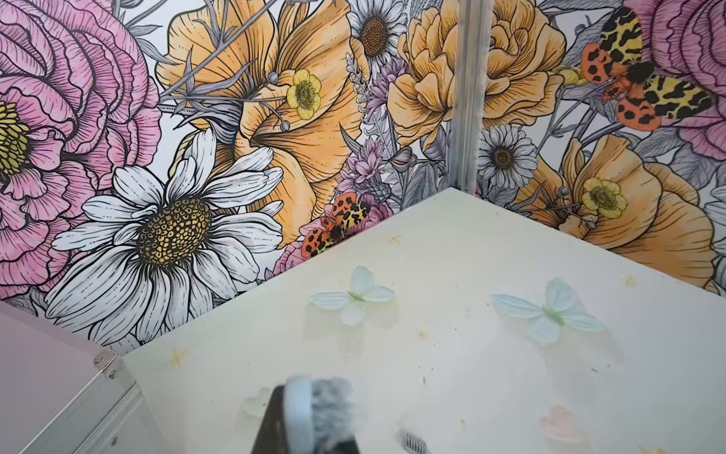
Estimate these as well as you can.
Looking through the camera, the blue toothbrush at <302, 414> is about 79mm away.
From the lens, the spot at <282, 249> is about 577mm away.
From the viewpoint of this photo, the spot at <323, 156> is 559mm away.
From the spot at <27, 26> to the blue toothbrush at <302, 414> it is 422mm.
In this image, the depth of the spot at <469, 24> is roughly 640mm.
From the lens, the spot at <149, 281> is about 446mm away.
